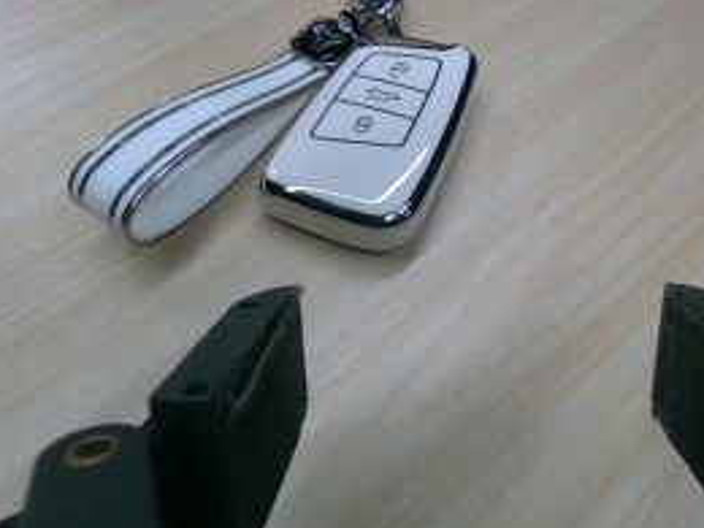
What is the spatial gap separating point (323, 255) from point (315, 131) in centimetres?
3.1

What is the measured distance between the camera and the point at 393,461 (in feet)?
0.401

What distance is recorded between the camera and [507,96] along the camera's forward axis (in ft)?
0.577

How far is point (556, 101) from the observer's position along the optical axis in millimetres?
174

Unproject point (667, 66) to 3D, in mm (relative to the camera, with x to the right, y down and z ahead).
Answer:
(104, -66, 183)

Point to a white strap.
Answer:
(188, 125)

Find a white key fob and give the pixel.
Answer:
(369, 142)

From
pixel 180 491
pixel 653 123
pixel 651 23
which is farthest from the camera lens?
pixel 651 23

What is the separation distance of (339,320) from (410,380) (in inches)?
0.86

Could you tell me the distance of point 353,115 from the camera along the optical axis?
150 mm

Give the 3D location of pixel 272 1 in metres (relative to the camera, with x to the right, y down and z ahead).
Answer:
(-0.025, -0.085, 0.197)

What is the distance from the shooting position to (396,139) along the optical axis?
144 millimetres

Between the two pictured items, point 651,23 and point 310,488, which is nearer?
point 310,488

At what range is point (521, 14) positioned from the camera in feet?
0.641

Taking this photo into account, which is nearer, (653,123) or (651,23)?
(653,123)

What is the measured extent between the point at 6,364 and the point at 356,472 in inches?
3.09

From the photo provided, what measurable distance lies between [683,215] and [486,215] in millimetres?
56

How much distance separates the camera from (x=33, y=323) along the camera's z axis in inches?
5.54

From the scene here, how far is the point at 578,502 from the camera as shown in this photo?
0.116 m
